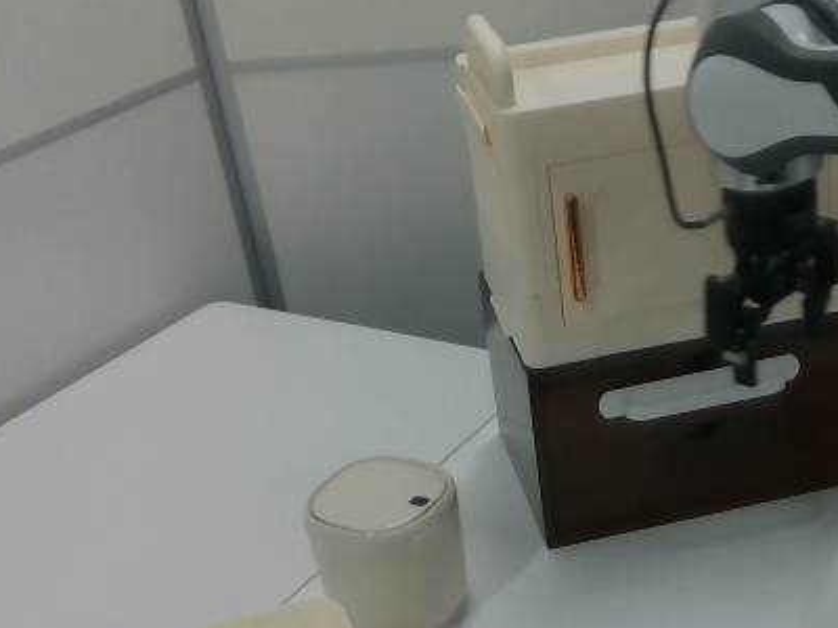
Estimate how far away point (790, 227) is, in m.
0.99
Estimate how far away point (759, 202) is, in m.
0.98
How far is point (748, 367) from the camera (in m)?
1.05
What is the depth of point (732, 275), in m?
1.01
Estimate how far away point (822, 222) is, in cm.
106.2
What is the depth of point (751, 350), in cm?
103.8
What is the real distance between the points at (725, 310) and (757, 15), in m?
0.25
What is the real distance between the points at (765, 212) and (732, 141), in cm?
15.9
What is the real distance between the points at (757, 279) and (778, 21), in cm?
24.7
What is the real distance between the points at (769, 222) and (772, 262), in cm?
4.5
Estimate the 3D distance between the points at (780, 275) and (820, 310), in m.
0.09
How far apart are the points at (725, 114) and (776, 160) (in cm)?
4.5
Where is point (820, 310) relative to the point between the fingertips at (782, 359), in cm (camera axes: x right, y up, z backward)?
3.2, 4.1, -0.2
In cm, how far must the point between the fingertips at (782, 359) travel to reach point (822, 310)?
5.3
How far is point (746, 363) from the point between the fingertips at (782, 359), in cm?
5.6
